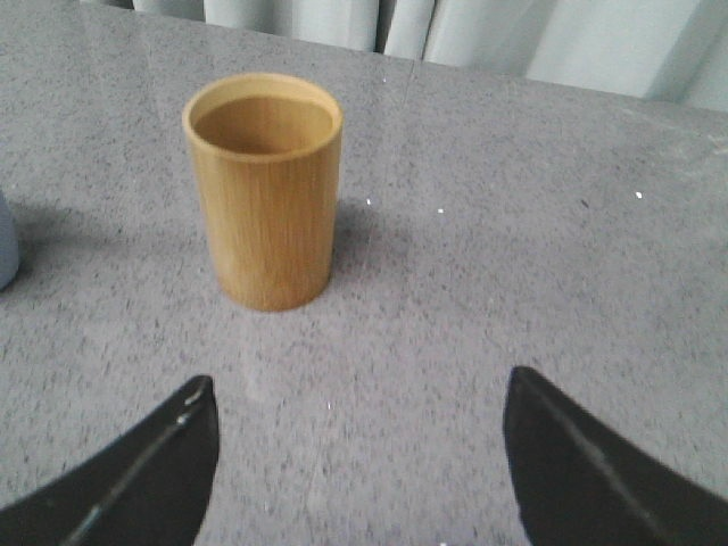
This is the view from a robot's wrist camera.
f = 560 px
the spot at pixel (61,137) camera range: 18.3 in
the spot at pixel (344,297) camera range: 14.9 in
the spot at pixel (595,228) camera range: 17.7 in
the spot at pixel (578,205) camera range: 18.4 in
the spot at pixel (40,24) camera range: 22.7 in
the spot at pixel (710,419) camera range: 13.5 in
